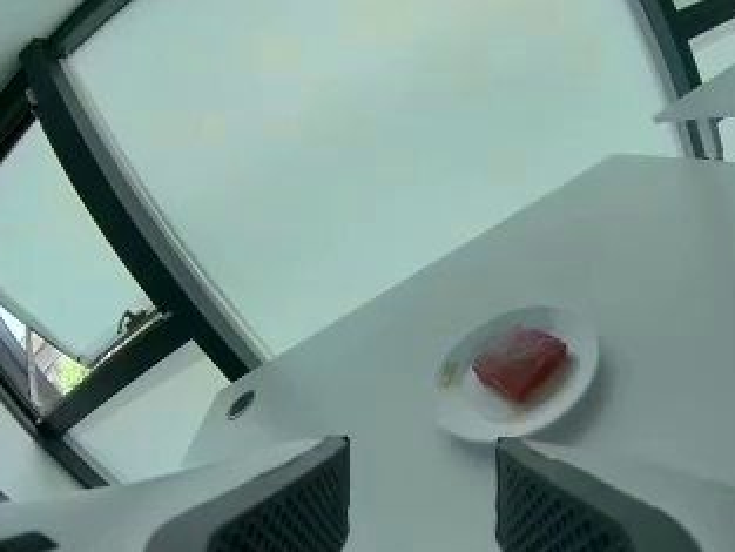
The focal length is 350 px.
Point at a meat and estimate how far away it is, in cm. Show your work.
Position in the image: (524, 362)
Endpoints: (489, 389), (553, 334)
Size in the image = sqrt((553 - 489)^2 + (389 - 334)^2) = 84 px
True size: about 6.6 cm
Distance from the camera = focal length * true size / size in the image = 350 * 6.6 / 84 = 27.5 cm
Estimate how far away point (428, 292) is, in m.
0.52
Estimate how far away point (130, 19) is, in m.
0.67
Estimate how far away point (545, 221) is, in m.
0.51
